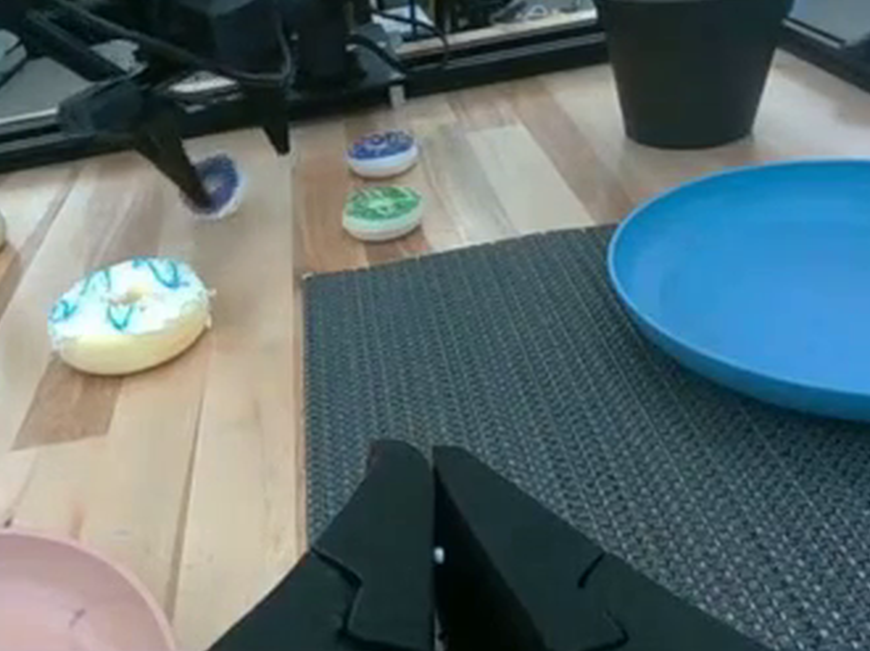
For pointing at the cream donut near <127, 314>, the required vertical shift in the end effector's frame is down.
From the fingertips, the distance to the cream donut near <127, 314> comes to 0.340 m.
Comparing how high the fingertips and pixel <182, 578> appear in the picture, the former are higher.
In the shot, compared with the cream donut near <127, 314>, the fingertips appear lower.
